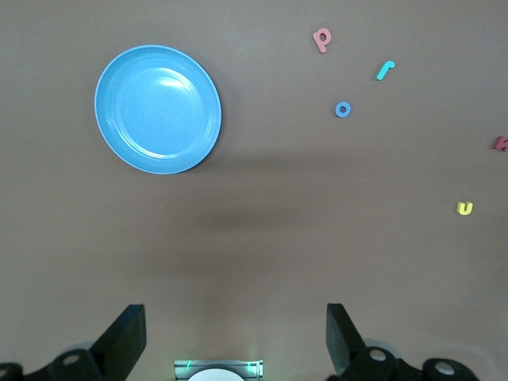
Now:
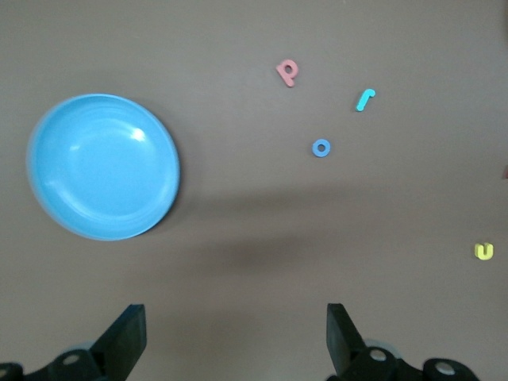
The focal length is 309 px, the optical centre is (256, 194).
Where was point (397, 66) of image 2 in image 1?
[416, 42]
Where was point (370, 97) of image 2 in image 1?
[389, 68]
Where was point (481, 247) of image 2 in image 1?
[463, 204]
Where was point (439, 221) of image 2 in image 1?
[432, 181]
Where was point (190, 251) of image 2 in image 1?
[222, 188]
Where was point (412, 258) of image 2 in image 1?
[405, 209]
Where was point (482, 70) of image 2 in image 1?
[489, 51]
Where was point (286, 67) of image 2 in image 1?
[321, 35]
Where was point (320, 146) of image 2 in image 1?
[342, 108]
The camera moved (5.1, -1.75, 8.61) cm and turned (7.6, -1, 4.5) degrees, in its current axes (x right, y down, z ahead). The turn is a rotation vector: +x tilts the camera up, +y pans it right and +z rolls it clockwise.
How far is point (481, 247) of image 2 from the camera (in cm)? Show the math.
Match in image 1: (463, 204)
Lens distortion: small
With the camera's turn undone = (463, 204) rotated by (-7.6, 1, -4.5) degrees = (475, 229)
Shift in y = 229 - 247 = -18 px
Pixels from centre = 229 - 194 = 35 px
Depth = (focal length * move down - pixels from centre * move ahead) / shift = (309 * (-1.75) - 35 * 8.61) / (-18) = (-540.75 - 301.35) / (-18) = -842.1 / (-18) = 46.8 cm
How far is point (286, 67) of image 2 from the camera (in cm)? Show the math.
Match in image 1: (321, 35)
Lens distortion: small
With the camera's turn undone = (321, 35) rotated by (-7.6, 1, -4.5) degrees = (312, 79)
Shift in x = 312 - 286 = 26 px
Pixels from centre = 312 - 256 = 56 px
Depth = (focal length * move right - pixels from centre * move ahead) / shift = (309 * 5.1 - 56 * 8.61) / 26 = (1575.9 - 482.16) / 26 = 1093.74 / 26 = 42.1 cm
